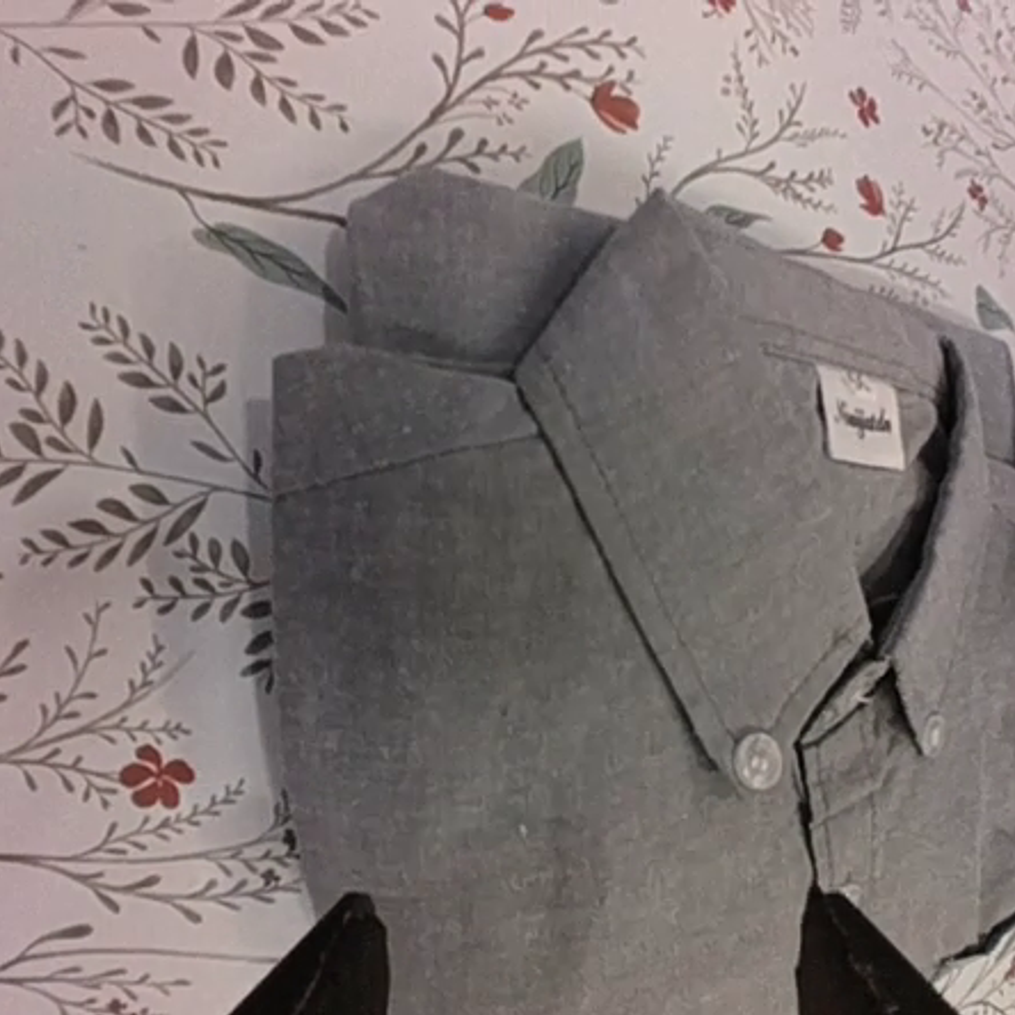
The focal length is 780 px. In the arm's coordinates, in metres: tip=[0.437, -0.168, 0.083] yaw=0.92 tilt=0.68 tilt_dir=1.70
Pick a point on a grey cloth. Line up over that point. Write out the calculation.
Grey cloth: at (581, 558)
Spot straight below the gripper: (472, 831)
Gap right in the picture ≈ 0.021 m
Gap up in the picture ≈ 0.049 m
Picture right, in the arm's axes = (cos(yaw), sin(yaw)) = (cos(0.92), sin(0.92)) = (0.606, 0.796)
Picture up, in the arm's axes = (-sin(yaw), cos(yaw)) = (-0.796, 0.606)
Move = gap right × picture right + gap up × picture up = 0.021 × (0.606, 0.796) + 0.049 × (-0.796, 0.606) = (-0.026, 0.046) m
New position = tip + move = (0.437, -0.168) + (-0.026, 0.046) = (0.411, -0.122) m
Length of the move = √((-0.026)² + 0.046²) = 0.053 m
Lined up before moving (within 0.02 m)? 0.053 ≥ 0.02, so no
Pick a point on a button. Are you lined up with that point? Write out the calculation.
Button: at (760, 755)
Spot straight below the gripper: (472, 831)
Gap right in the picture ≈ 0.059 m
Gap up in the picture ≈ 0.008 m
Picture right, in the arm's axes = (cos(yaw), sin(yaw)) = (cos(0.92), sin(0.92)) = (0.606, 0.796)
Picture up, in the arm's axes = (-sin(yaw), cos(yaw)) = (-0.796, 0.606)
Move = gap right × picture right + gap up × picture up = 0.059 × (0.606, 0.796) + 0.008 × (-0.796, 0.606) = (0.029, 0.052) m
New position = tip + move = (0.437, -0.168) + (0.029, 0.052) = (0.466, -0.116) m
Length of the move = √(0.029² + 0.052²) = 0.060 m
Lined up (within 0.02 m)? 0.060 ≥ 0.02, so no
